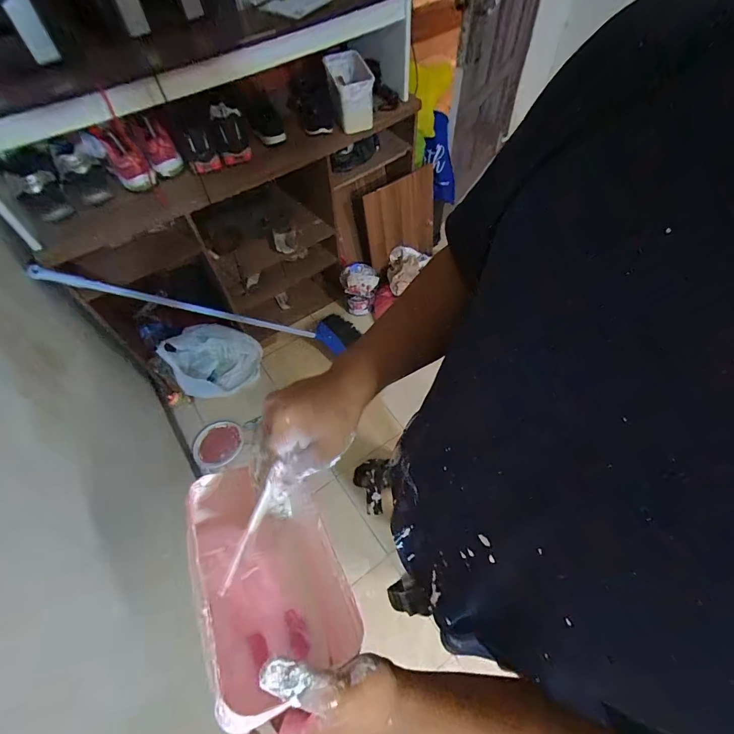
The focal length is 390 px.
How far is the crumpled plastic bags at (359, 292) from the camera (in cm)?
159.1
